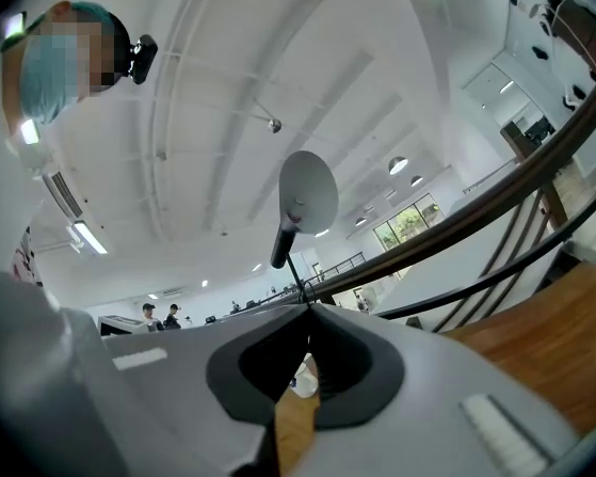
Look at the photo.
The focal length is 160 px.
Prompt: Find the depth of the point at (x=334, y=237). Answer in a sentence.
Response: The point at (x=334, y=237) has a depth from the camera of 7.26 m.

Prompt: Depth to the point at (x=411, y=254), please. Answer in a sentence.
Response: The point at (x=411, y=254) lies at roughly 0.48 m from the camera.

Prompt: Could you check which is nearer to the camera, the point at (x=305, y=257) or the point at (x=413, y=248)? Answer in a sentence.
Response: Between the point at (x=305, y=257) and the point at (x=413, y=248), the one more in the foreground is the point at (x=413, y=248).

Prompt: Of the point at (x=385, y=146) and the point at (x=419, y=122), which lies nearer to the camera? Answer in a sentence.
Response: Depth-wise, of the point at (x=385, y=146) and the point at (x=419, y=122), the nearer is the point at (x=419, y=122).

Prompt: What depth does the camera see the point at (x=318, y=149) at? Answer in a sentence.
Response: The camera sees the point at (x=318, y=149) at a depth of 3.95 m.

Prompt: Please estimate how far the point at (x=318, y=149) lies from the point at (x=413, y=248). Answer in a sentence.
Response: Going straight from the point at (x=318, y=149) to the point at (x=413, y=248) covers 4.24 m.

